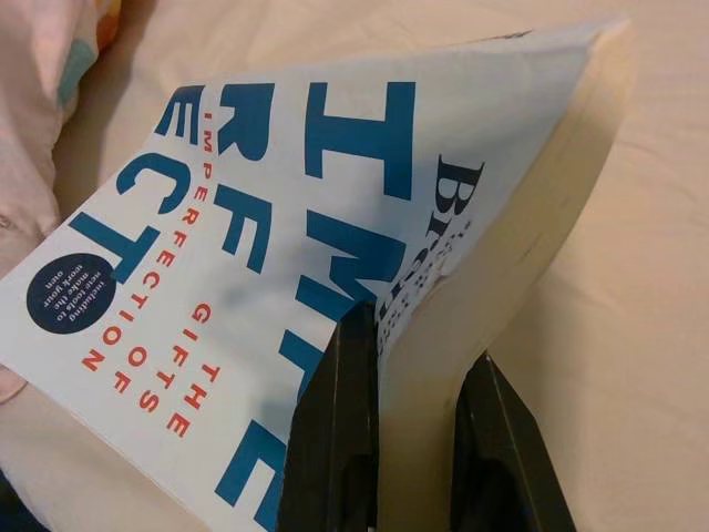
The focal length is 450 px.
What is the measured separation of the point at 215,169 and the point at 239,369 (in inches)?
2.72

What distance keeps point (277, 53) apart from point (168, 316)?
189mm

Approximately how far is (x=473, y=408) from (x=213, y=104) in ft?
0.424

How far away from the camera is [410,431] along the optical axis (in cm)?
7.0

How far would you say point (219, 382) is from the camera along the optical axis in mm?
119

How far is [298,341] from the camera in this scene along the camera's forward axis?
0.398 ft

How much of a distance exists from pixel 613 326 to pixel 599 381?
2.0 centimetres

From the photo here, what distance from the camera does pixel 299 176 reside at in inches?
4.91

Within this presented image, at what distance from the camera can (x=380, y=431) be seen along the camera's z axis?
0.069 m

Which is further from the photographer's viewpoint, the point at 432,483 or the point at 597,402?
the point at 597,402

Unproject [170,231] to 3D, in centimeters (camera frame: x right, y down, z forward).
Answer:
(-6.2, -1.0, 15.2)

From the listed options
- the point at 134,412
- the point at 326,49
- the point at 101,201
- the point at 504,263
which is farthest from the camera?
the point at 326,49

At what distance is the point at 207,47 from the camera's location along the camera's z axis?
281 millimetres

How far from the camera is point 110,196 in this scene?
0.169 meters

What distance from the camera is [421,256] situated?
0.090m

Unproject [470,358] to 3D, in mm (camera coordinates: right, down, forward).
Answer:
(18, 15, 71)

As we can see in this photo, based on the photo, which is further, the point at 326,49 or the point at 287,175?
the point at 326,49

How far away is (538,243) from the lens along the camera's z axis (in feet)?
0.223

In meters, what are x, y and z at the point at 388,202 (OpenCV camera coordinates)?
(0.008, -0.014, 0.109)

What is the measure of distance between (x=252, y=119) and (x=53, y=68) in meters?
0.189

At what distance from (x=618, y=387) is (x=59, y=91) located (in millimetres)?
306

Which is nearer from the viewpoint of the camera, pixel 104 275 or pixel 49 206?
pixel 104 275

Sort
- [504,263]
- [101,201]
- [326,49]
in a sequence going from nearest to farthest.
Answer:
[504,263] → [101,201] → [326,49]
